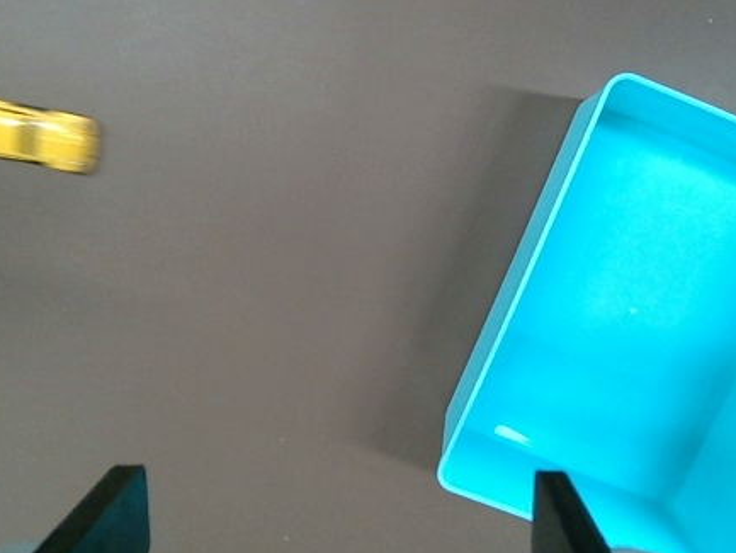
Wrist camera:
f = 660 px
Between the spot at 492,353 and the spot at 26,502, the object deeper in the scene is the spot at 26,502.
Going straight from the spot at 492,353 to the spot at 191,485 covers 32 cm.
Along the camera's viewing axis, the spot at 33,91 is 56 cm out.
